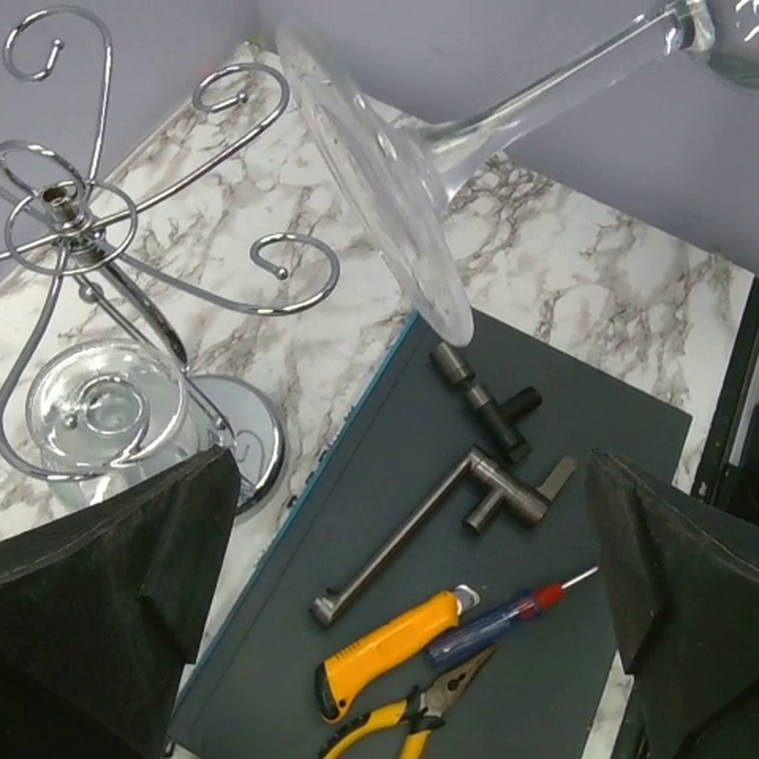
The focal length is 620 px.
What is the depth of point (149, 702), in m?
0.11
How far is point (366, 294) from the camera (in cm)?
66.7
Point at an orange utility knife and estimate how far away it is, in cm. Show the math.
Location: (385, 649)
Endpoints: (319, 701), (463, 585)
Apparent size = sqrt((463 - 319)**2 + (701 - 585)**2) = 185 px
Real size ~ 13.9 cm
Distance = focal length * real size / apparent size = 620 * 13.9 / 185 = 46.6 cm
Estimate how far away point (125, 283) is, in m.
0.31
